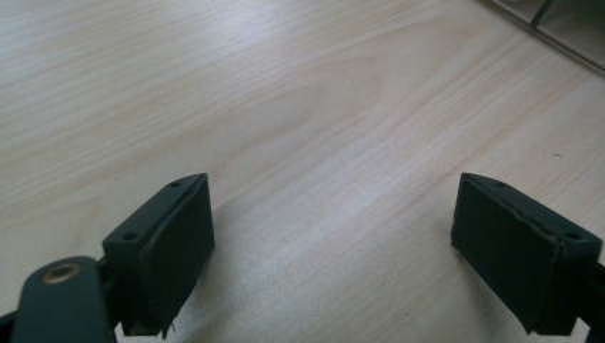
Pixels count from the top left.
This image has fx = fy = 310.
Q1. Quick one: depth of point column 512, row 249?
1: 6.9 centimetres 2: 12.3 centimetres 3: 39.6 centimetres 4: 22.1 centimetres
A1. 1

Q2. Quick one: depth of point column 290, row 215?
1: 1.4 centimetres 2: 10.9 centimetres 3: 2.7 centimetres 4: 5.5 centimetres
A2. 2

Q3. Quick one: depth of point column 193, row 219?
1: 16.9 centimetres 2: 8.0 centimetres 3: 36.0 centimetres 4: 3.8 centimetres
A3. 2

